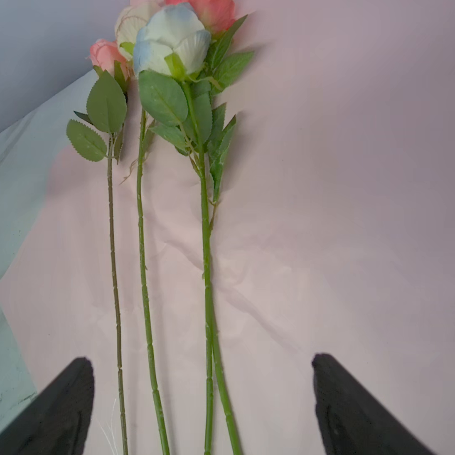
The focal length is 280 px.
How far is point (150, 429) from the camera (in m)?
0.256
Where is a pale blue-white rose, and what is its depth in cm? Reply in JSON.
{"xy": [174, 33], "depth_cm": 25.0}
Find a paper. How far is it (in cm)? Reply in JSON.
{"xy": [407, 239], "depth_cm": 18.6}
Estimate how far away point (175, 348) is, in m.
0.260
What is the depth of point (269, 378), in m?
0.213
